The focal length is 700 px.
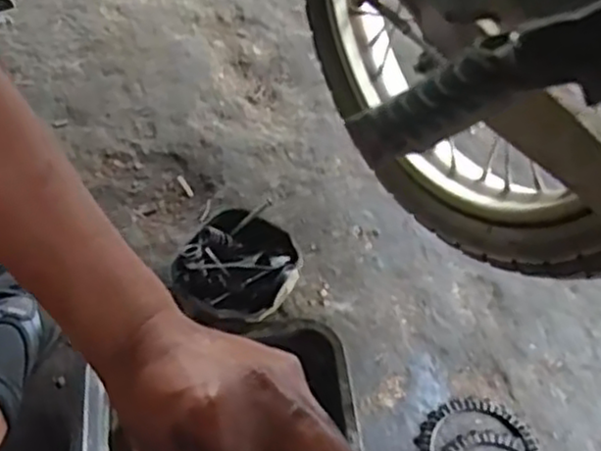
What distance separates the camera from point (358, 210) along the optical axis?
83.6cm

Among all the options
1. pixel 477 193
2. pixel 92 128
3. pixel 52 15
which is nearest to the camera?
pixel 477 193

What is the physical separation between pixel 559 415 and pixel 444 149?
28.4cm

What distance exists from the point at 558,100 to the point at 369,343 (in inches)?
14.74

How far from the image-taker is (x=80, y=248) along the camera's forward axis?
0.346 meters

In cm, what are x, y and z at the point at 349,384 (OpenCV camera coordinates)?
(4.6, 15.2, 67.8)

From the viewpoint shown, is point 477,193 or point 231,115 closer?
point 477,193

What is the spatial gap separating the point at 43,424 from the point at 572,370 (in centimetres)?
53.2

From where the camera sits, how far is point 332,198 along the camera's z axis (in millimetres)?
843

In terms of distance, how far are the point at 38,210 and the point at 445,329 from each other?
1.718 feet

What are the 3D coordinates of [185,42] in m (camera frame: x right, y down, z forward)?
(-0.163, -0.260, 0.993)

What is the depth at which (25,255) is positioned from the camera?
34.0 centimetres

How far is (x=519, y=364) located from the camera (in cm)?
73.9

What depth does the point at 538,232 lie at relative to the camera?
0.585 meters

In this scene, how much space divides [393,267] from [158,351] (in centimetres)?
48.7

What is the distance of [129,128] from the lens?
88.3 centimetres

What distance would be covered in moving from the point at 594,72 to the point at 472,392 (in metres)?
0.455

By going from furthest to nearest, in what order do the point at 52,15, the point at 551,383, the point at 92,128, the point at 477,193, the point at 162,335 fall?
the point at 52,15, the point at 92,128, the point at 551,383, the point at 477,193, the point at 162,335

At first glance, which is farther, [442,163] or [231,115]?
[231,115]

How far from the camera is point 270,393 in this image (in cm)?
31.9

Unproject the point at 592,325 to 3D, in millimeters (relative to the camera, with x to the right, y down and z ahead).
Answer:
(306, 105, 765)

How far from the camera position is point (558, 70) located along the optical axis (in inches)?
13.33

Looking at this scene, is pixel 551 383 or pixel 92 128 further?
pixel 92 128
